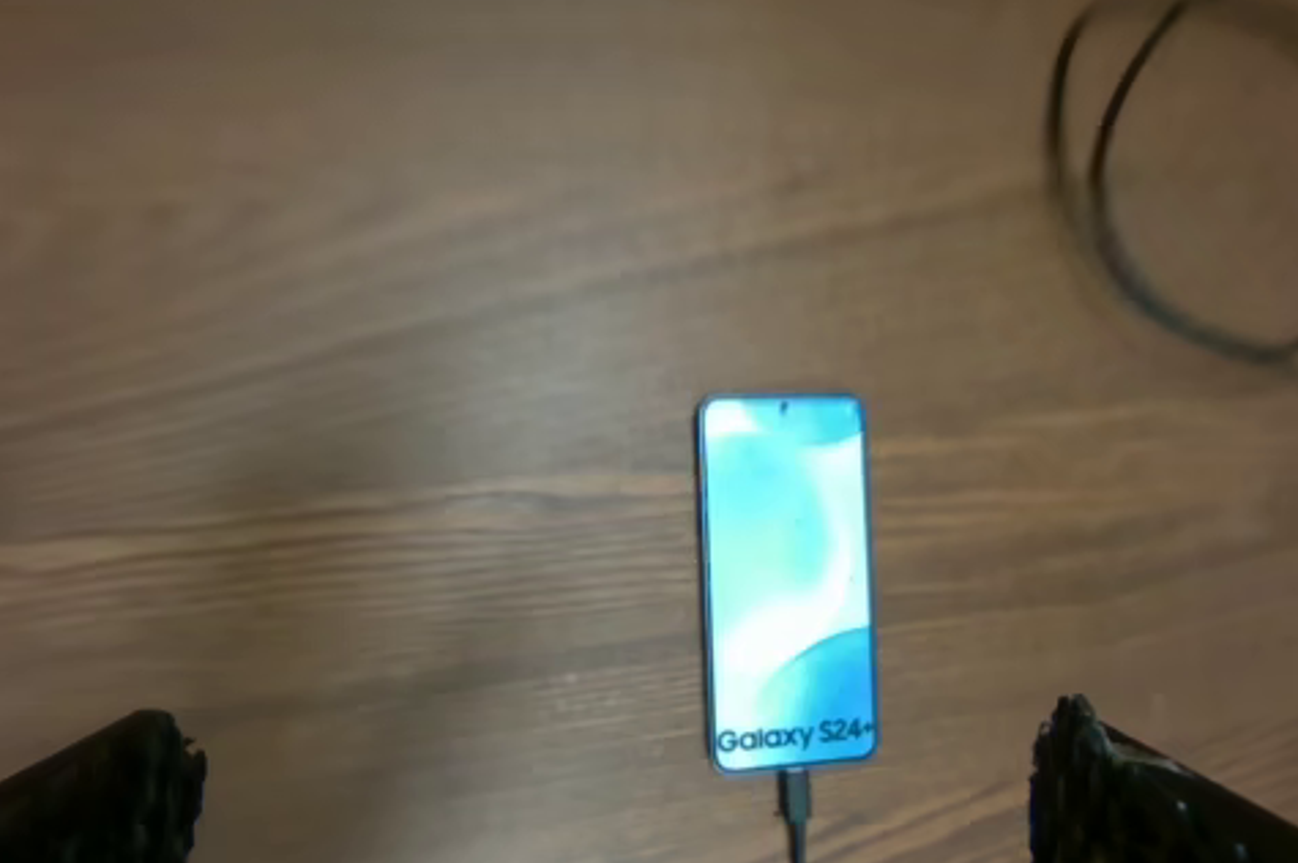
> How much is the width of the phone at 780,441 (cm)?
Around 7.3 centimetres.
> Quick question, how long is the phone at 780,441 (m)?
Around 0.156 metres.
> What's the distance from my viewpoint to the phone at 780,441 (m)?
Around 0.379 metres.
